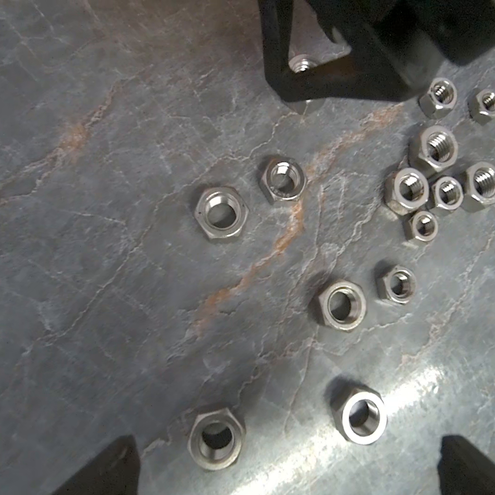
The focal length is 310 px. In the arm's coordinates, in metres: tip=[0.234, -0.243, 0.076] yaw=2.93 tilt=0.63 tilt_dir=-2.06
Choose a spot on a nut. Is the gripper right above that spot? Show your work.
Nut: at (220, 213)
Where the gripper would land: (259, 400)
Gap right in the image ≈ -0.021 m
Gap up in the image ≈ 0.088 m
Image right, in the arm's axes = (cos(yaw), sin(yaw)) = (cos(2.93), sin(2.93)) = (-0.978, 0.210)
Image up, in the arm's axes = (-sin(yaw), cos(yaw)) = (-0.210, -0.978)
Move = gap right · image right + gap up · image up = -0.021 · (-0.978, 0.210) + 0.088 · (-0.210, -0.978) = (0.002, -0.090) m
Goal = tip + move = (0.234, -0.243) + (0.002, -0.090) = (0.236, -0.333) m
Length of the move = √(0.002² + (-0.090)²) = 0.090 m
Lined up (within 0.02 m)? 0.090 ≥ 0.02, so no
